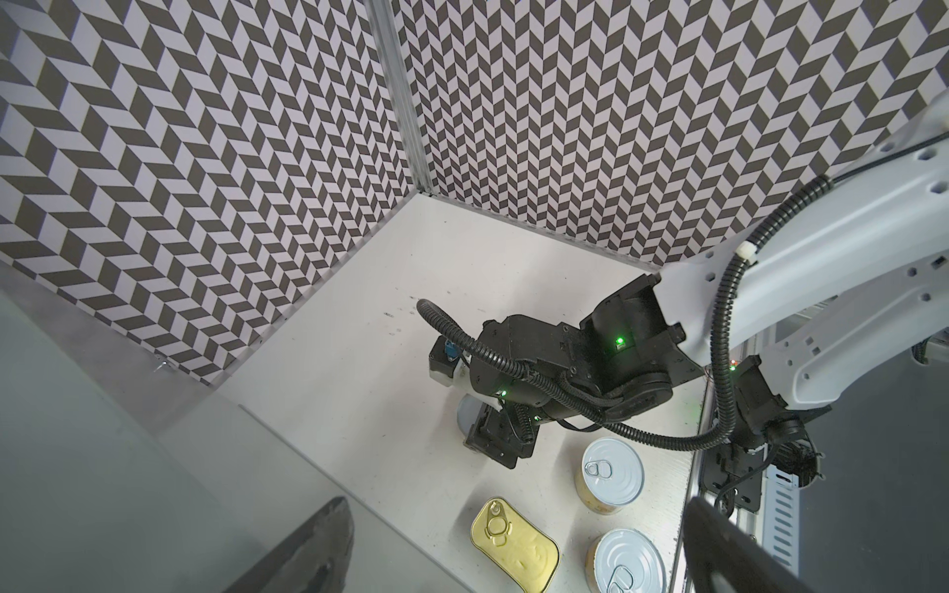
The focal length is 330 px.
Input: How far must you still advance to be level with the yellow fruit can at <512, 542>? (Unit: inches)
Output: Around 6.6 inches.
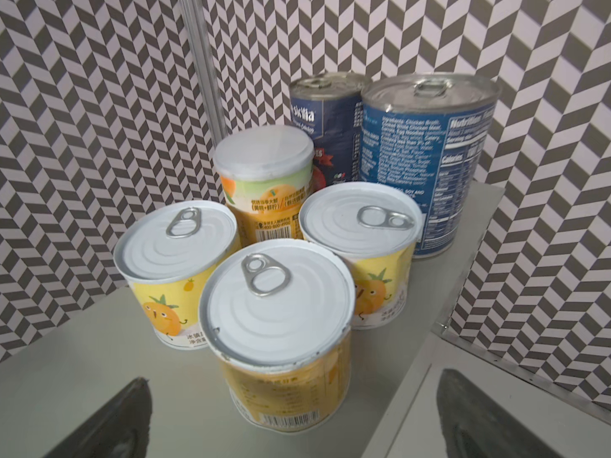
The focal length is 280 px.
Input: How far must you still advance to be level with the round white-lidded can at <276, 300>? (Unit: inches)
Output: Around 1.8 inches.
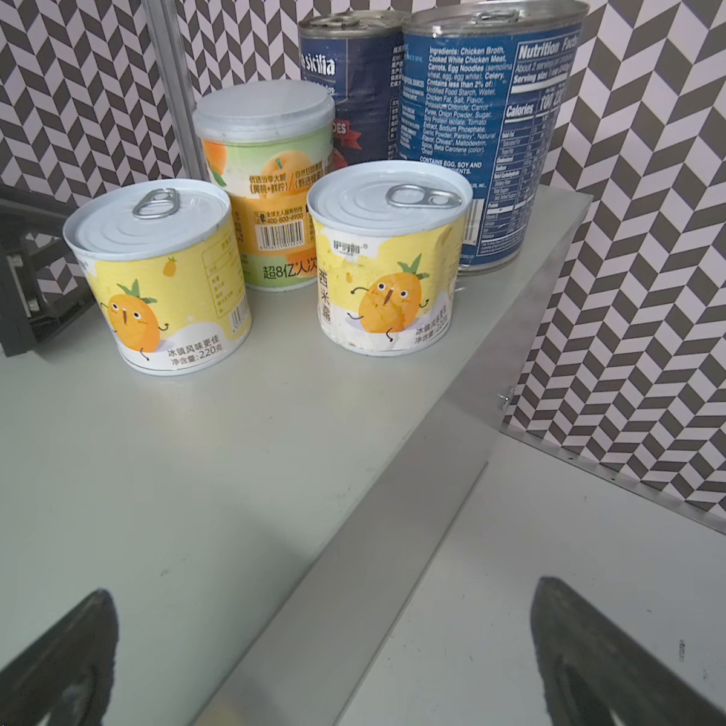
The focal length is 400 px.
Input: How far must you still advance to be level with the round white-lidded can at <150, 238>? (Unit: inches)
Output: Around 5.0 inches.
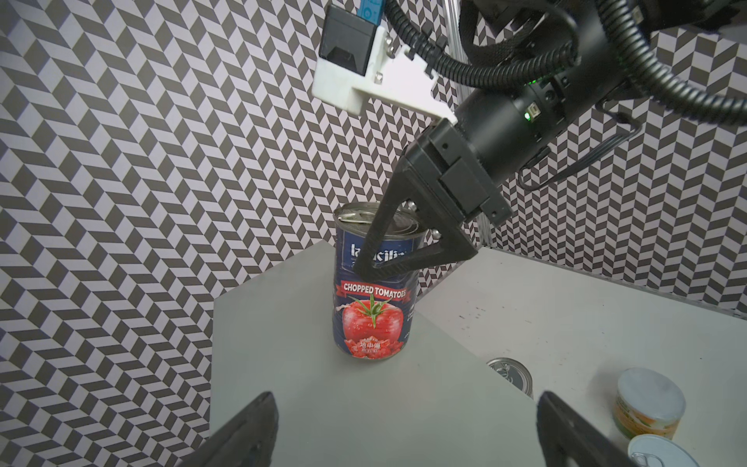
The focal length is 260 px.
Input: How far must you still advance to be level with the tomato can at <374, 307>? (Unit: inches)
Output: Around 4.6 inches.
